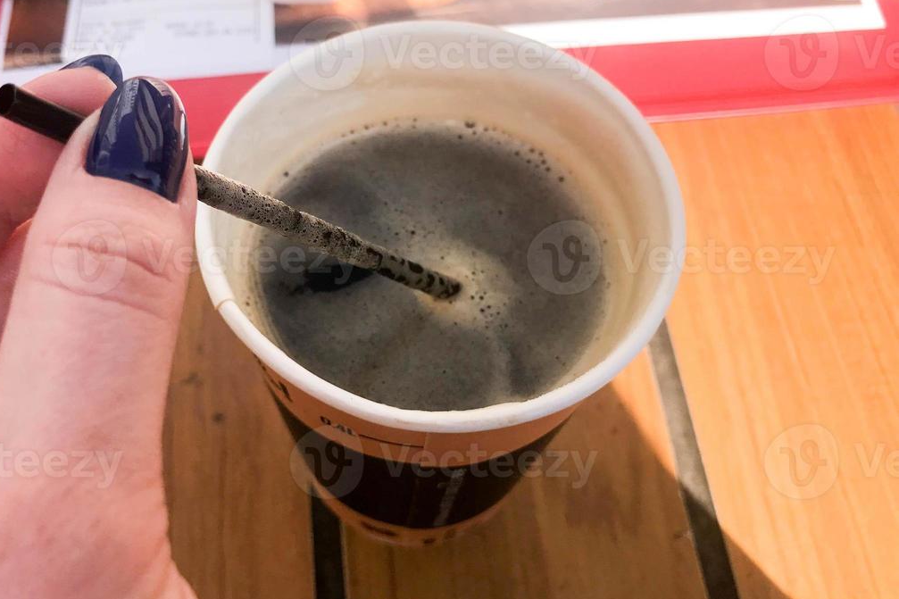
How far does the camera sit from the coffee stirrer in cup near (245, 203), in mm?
It's roughly 170 millimeters from the lens.
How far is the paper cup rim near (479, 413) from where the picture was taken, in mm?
Approximately 158 millimeters.
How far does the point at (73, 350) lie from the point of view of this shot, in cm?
Depth: 14.1 centimeters.
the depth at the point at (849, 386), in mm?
Maybe 233 millimeters.
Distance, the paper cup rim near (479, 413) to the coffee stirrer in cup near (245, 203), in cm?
About 4.9 centimeters apart.
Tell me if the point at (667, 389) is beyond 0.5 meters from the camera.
no
